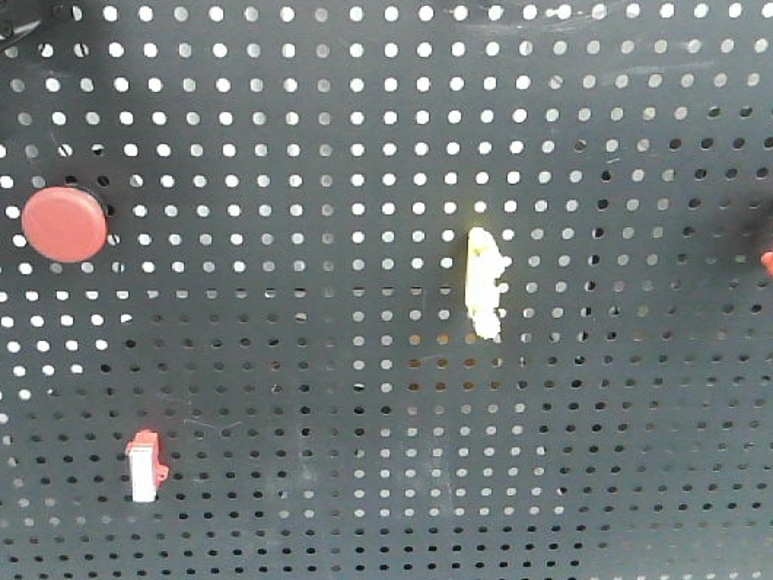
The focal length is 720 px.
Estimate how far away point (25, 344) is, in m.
0.398
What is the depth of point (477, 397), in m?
0.419
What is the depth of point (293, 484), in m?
0.446
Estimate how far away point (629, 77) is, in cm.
34.5
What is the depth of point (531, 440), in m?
0.434
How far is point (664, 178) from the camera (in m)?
0.368
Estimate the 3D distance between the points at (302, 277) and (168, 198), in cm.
8.0
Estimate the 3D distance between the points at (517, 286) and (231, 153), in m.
0.166
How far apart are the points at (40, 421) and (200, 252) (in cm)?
15.0
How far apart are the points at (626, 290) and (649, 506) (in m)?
0.158
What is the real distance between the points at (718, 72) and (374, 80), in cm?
16.5
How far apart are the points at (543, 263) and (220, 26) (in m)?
0.201
